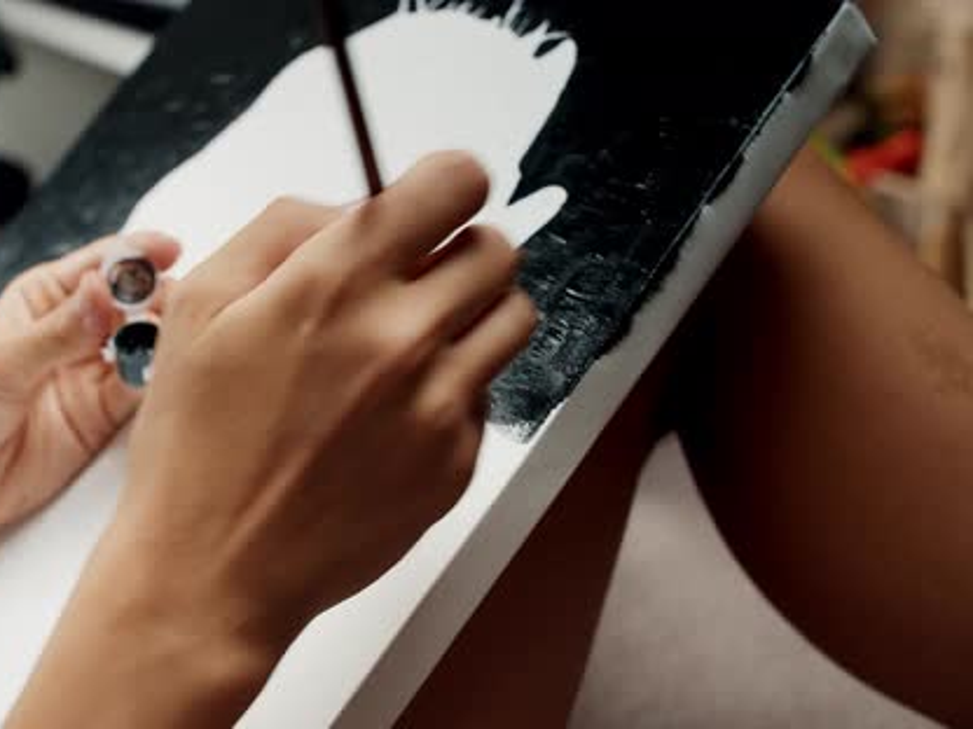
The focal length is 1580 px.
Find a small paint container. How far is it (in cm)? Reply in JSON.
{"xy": [136, 309], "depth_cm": 65.7}
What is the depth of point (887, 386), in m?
0.640
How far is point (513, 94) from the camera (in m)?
0.632
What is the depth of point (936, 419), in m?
0.634
